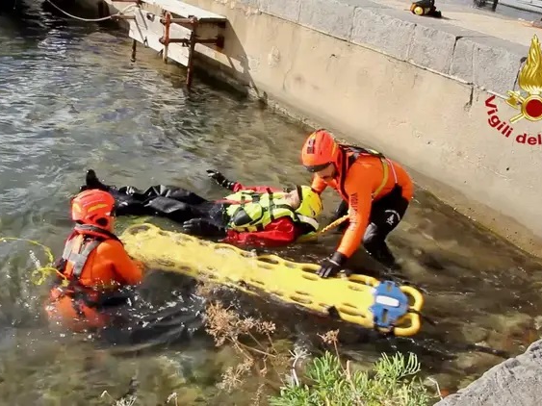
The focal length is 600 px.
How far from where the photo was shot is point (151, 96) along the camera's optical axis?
912 centimetres

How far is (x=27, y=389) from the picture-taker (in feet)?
12.4

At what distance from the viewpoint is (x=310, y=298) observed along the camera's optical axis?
4.58 metres

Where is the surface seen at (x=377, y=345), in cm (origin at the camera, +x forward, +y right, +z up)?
(441, 78, -104)

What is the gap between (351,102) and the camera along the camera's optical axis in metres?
7.73

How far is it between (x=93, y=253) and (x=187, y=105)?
523 centimetres

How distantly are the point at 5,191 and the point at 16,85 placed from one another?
3.51 meters

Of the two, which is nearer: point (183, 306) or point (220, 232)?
point (183, 306)

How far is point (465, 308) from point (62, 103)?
6069 millimetres

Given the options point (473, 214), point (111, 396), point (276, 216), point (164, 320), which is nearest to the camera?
point (111, 396)

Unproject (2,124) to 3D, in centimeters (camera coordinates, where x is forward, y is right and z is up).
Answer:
(748, -336, 98)

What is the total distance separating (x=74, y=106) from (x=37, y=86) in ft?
3.35

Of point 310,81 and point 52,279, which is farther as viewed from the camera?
point 310,81

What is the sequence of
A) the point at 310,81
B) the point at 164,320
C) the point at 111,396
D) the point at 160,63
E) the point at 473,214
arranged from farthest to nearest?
the point at 160,63, the point at 310,81, the point at 473,214, the point at 164,320, the point at 111,396

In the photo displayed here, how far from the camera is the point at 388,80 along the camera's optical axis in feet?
23.6

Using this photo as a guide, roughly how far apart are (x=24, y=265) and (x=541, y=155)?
474 cm

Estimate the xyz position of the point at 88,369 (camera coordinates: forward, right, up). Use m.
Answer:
(3.95, -1.21, -1.10)

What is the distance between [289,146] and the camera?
7958 mm

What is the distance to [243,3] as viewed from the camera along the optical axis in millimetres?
9203

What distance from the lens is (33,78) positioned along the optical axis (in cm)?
923

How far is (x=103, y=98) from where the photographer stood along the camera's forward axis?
877cm

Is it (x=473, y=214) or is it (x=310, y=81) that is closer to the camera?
(x=473, y=214)

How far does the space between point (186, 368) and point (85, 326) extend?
0.80 meters
